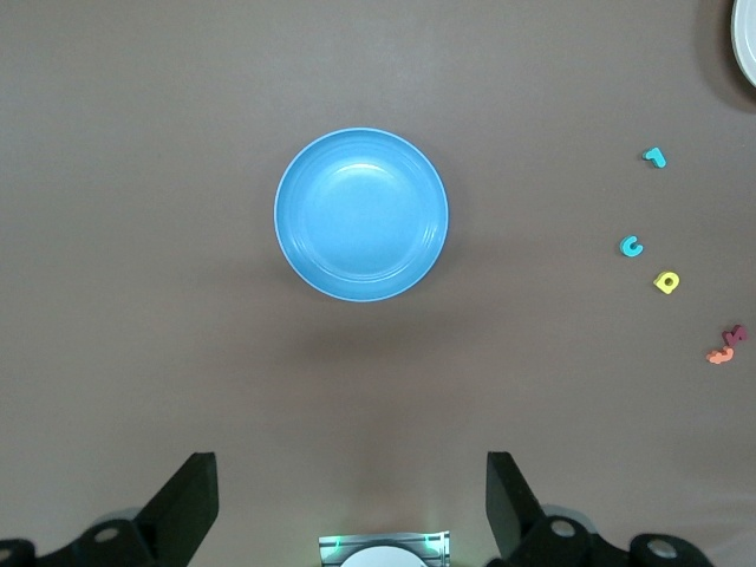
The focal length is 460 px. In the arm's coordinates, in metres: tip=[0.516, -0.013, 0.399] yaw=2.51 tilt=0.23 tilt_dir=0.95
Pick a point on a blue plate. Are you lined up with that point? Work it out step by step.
Blue plate: at (362, 214)
Going straight down, the gripper lands at: (371, 237)
Offset right in the picture ≈ -0.011 m
Offset up in the picture ≈ 0.028 m
Picture right, in the arm's axes = (cos(yaw), sin(yaw)) = (cos(2.51), sin(2.51)) = (-0.807, 0.590)
Picture up, in the arm's axes = (-sin(yaw), cos(yaw)) = (-0.590, -0.807)
Move = offset right × picture right + offset up × picture up = -0.011 × (-0.807, 0.590) + 0.028 × (-0.590, -0.807) = (-0.008, -0.029) m
New position = tip + move = (0.516, -0.013) + (-0.008, -0.029) = (0.508, -0.042) m
Length of the move = √((-0.008)² + (-0.029)²) = 0.030 m
Lined up (within 0.02 m)? 0.030 ≥ 0.02, so no
